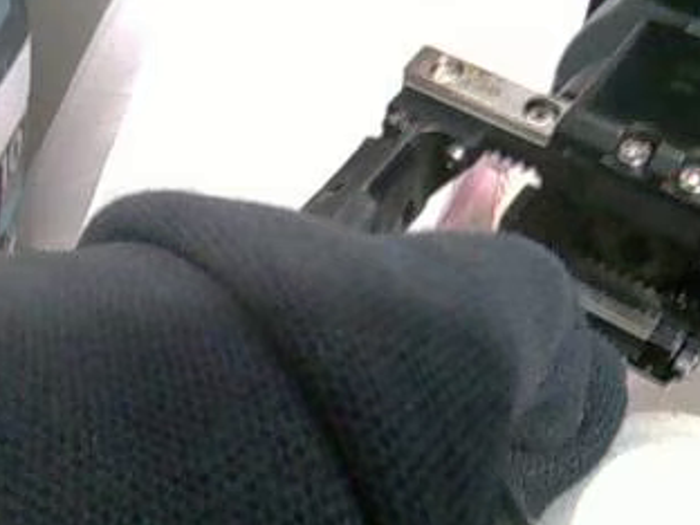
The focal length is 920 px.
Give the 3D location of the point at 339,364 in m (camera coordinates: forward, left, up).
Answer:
(0.060, 0.001, -0.007)

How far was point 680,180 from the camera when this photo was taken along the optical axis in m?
0.14

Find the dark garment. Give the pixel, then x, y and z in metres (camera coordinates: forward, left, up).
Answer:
(227,499), at (0.057, 0.008, -0.015)

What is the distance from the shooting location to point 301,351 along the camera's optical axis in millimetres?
61

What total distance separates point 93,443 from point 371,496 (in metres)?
0.02

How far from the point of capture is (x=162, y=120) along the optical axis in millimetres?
466

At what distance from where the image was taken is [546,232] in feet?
0.52

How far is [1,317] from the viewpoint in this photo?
0.06 metres

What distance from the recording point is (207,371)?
60mm

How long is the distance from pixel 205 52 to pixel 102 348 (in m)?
0.40

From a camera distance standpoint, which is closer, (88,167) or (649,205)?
(649,205)

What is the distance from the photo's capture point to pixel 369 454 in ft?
0.19

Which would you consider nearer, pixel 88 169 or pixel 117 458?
pixel 117 458

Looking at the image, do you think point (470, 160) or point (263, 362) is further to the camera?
point (470, 160)

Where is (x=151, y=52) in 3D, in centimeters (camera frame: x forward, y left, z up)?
(44.4, 9.7, 10.3)

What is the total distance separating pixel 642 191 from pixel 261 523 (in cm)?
10.3

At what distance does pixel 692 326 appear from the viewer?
0.503 feet

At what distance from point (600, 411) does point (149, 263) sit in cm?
6.0
